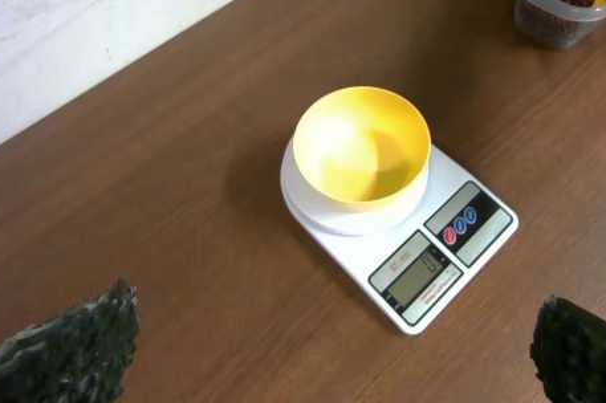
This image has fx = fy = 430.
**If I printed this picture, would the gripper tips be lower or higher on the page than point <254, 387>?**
higher

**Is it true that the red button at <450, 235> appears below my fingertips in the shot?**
no

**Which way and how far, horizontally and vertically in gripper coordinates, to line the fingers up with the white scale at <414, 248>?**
65 millimeters to the right / 167 millimeters down

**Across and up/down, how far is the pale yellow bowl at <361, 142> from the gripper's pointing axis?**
18 millimeters to the right / 95 millimeters down

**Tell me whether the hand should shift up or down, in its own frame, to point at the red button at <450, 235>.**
down

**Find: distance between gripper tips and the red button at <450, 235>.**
317 millimeters

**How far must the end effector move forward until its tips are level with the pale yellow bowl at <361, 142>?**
321 millimeters

